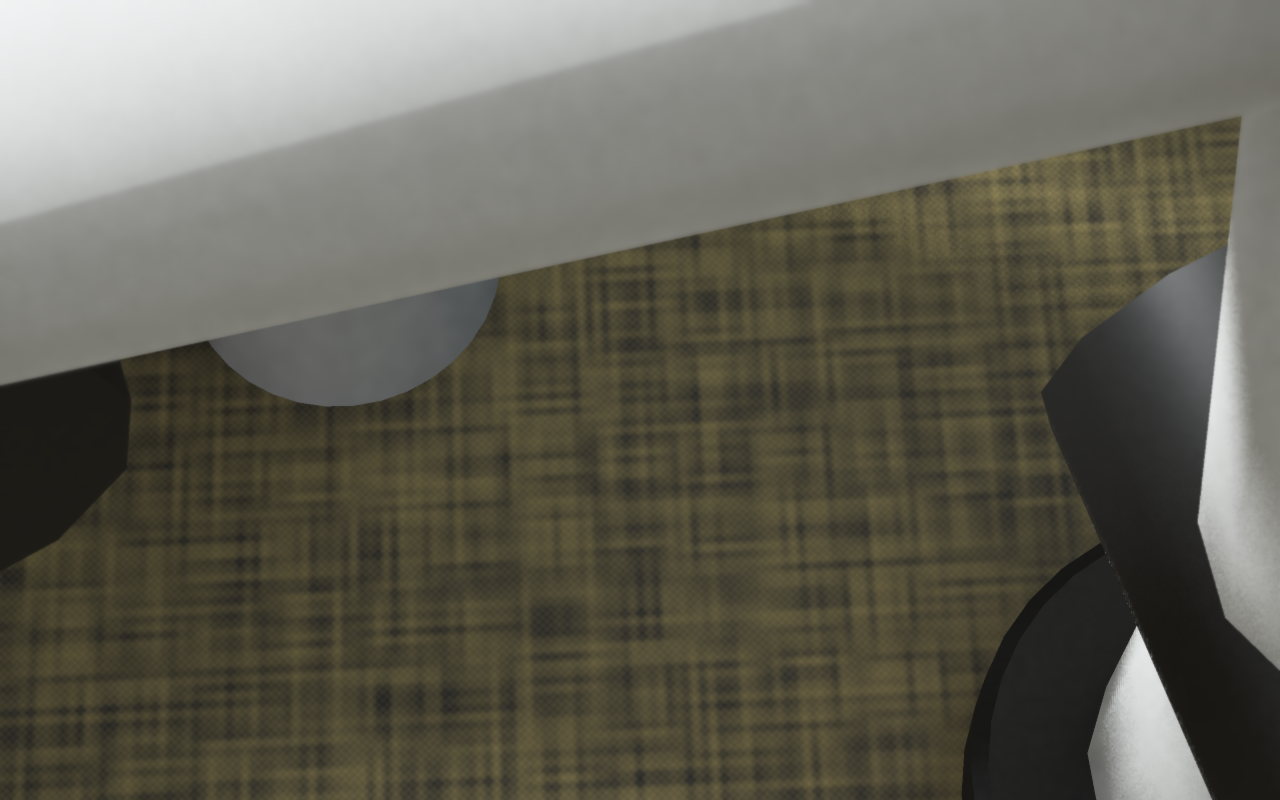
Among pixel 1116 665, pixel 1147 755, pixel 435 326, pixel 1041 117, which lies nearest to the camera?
pixel 1041 117

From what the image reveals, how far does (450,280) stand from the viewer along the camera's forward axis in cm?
30.4

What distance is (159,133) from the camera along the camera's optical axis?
285 mm

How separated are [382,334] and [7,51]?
0.420 meters

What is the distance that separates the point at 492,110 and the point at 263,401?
1.622ft

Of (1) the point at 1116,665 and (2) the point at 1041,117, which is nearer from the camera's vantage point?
(2) the point at 1041,117

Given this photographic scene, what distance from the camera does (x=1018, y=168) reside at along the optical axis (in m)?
0.770

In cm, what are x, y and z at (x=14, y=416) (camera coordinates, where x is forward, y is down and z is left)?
(37.2, 0.2, 8.7)

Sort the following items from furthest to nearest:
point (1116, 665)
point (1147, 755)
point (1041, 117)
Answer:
point (1116, 665), point (1147, 755), point (1041, 117)

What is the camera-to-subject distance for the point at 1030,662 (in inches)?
26.71

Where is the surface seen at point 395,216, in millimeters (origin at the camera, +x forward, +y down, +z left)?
(283, -19, 26)

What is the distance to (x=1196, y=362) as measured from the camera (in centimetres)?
49.3

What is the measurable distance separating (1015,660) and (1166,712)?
0.368ft

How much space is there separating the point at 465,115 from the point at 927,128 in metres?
0.047

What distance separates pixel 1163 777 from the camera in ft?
1.950

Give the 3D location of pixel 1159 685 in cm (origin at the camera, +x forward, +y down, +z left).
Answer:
(57.2, 6.1, -11.1)

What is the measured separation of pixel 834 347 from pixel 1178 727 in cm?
21.1

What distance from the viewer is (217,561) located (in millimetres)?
731

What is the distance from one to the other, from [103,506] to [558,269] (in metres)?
0.143

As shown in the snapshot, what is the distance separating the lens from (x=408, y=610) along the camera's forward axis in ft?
2.376

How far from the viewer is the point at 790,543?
0.729 m

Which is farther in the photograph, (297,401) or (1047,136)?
(297,401)

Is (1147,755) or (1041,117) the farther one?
(1147,755)
